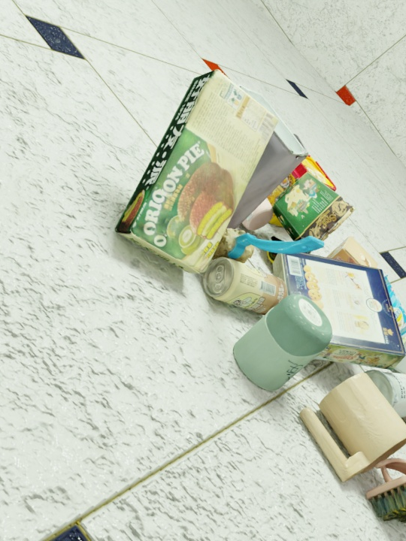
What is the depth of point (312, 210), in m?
1.127
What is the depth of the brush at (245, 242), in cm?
89.8
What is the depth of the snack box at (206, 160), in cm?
89.1
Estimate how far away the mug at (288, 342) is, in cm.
88.2
